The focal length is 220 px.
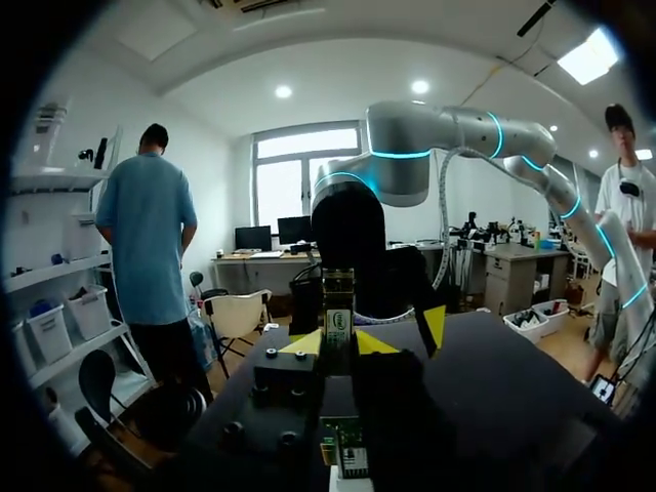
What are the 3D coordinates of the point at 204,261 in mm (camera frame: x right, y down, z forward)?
(-1670, 139, 2333)

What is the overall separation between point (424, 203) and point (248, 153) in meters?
2.789

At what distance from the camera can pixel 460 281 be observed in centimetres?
228.8

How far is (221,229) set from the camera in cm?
274.7

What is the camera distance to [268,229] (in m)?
2.913

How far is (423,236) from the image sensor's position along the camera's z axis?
2.829m

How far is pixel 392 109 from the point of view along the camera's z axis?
0.828 feet

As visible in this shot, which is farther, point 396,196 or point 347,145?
point 347,145

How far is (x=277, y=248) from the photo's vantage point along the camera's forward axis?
306.8 centimetres

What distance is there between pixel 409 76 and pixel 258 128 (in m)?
2.223

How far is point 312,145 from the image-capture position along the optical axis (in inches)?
114.53

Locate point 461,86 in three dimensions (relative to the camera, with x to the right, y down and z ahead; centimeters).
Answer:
(135.9, -180.0, 154.6)

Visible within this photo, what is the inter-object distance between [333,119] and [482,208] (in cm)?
248.4

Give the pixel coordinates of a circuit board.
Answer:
(343, 451)

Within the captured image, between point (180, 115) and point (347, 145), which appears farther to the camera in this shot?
point (347, 145)

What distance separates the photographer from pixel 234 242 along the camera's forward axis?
10.014 ft

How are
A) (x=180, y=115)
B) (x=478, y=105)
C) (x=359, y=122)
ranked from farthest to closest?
(x=359, y=122) > (x=478, y=105) > (x=180, y=115)

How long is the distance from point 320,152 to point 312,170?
0.998ft
